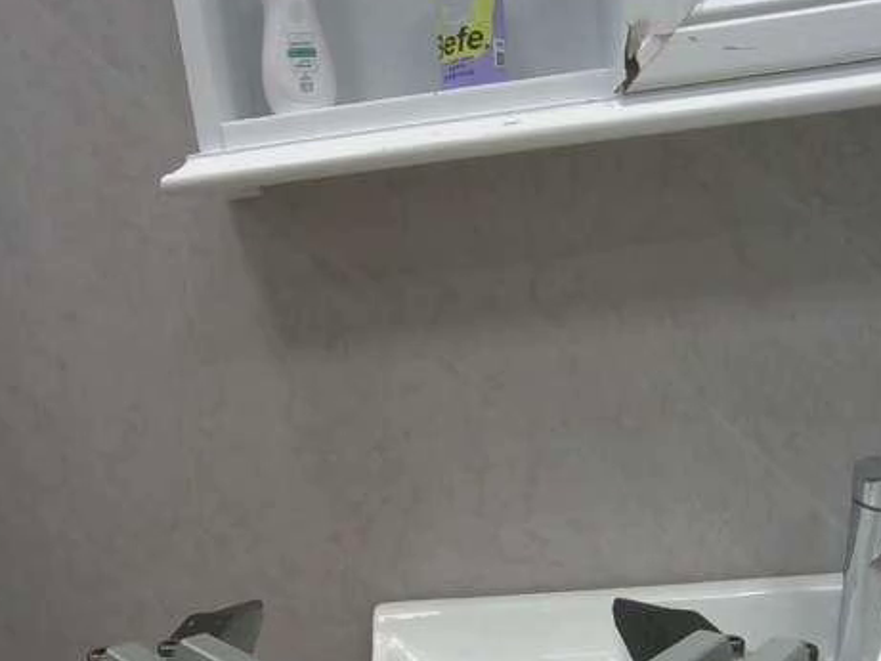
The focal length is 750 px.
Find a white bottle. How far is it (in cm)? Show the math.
Pixel: (297, 67)
Opposite edges: (265, 44), (324, 37)
Apparent size = √((324 − 265)² + (44 − 37)²) = 59 px
Physical size ≈ 3.9 cm
Depth = focal length × physical size ÷ apparent size = 750 × 3.9 ÷ 59 = 49.6 cm
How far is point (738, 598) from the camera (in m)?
0.63
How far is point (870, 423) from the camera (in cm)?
60.0
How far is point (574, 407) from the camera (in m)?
0.62
